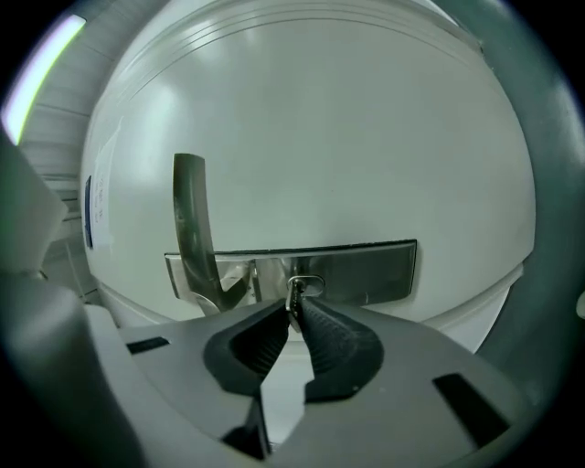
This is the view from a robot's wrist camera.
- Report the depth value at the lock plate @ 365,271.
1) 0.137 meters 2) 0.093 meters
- 1
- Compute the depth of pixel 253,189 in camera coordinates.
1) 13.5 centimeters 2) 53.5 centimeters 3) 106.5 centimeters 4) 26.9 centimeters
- 1
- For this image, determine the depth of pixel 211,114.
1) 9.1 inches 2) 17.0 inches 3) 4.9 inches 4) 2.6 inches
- 3
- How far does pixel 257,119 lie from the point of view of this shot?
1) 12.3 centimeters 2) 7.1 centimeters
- 1
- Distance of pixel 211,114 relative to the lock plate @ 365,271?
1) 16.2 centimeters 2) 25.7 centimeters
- 2
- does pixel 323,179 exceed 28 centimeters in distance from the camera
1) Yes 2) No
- 2
